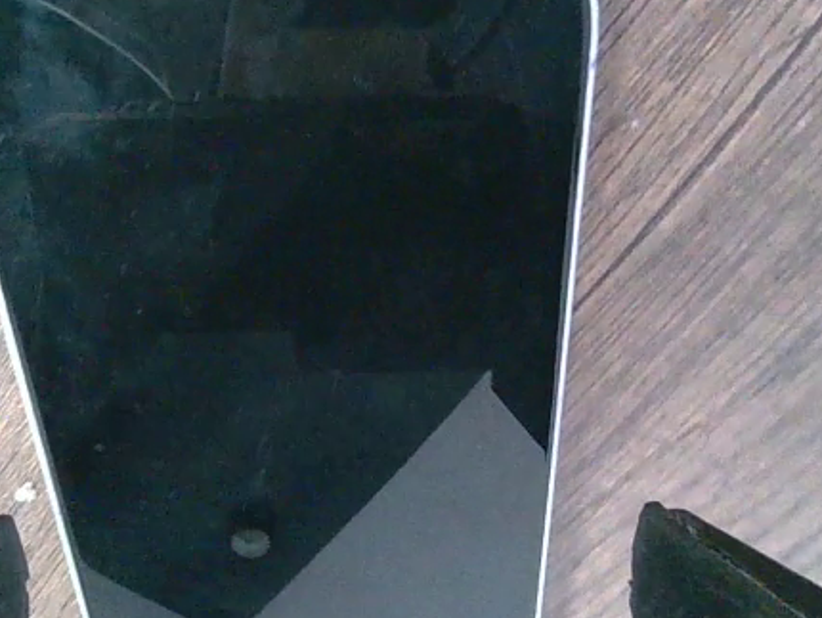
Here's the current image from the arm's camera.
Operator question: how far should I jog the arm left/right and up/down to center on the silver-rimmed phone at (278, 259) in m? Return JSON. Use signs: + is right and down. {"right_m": -0.006, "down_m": -0.036}
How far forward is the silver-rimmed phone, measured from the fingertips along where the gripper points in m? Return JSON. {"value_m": 0.012}
